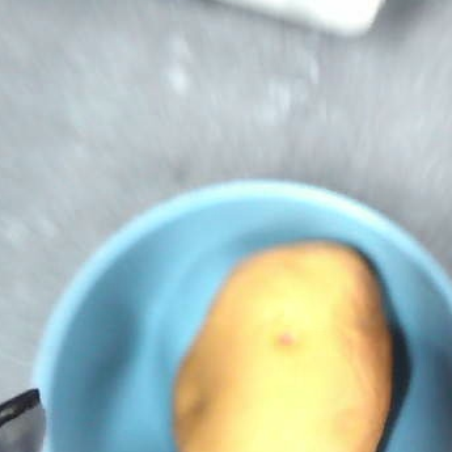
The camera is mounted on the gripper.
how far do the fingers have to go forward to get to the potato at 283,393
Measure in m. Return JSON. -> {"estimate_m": 0.019}
